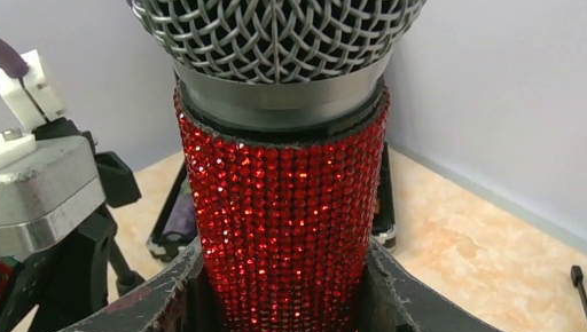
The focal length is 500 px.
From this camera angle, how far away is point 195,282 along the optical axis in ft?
0.328

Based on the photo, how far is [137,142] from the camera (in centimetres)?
84.1

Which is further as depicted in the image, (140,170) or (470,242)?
(140,170)

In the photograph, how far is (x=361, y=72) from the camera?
72 mm

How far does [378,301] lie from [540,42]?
0.501 metres

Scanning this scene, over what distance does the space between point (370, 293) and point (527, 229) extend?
21.13 inches

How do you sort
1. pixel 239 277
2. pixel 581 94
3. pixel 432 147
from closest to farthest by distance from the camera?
pixel 239 277
pixel 581 94
pixel 432 147

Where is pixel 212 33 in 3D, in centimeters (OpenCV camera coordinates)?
(-1.0, -1.7, 6.3)

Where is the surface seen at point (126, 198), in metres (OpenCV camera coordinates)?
(-0.106, 0.021, 0.317)

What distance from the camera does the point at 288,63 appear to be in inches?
2.58

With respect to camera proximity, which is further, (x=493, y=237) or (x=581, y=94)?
(x=493, y=237)

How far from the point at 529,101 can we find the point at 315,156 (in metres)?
0.545

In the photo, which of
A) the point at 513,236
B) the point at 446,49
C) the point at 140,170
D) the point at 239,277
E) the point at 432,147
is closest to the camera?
the point at 239,277

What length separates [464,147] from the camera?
2.170 ft

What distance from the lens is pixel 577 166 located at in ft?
1.754

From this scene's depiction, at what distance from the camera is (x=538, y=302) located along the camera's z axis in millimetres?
491

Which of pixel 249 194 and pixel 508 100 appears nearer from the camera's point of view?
pixel 249 194

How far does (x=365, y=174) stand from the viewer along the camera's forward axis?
0.285ft

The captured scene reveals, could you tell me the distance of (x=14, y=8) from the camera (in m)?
0.666

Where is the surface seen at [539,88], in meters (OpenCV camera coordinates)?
(0.267, -0.084, 0.532)

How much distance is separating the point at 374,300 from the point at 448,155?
0.625 meters

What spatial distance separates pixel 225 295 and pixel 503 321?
0.461 meters

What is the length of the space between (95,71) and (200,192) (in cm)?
74.0
